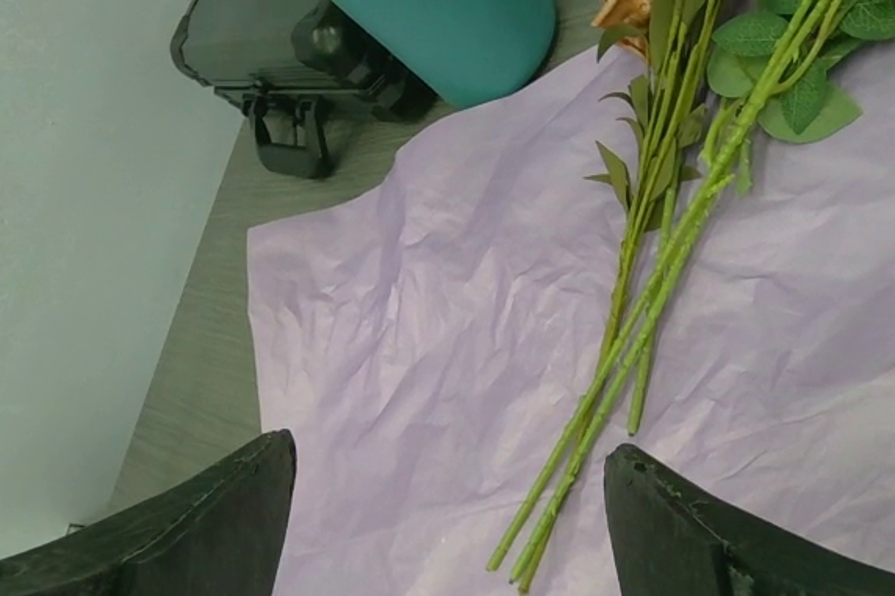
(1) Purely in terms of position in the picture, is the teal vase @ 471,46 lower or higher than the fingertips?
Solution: Higher
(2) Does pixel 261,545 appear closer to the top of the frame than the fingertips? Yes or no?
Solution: No
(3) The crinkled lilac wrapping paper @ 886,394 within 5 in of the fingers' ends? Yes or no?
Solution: No
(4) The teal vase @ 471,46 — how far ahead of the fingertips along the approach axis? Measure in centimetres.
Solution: 34.6 cm
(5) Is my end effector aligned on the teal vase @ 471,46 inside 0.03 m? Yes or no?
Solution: No
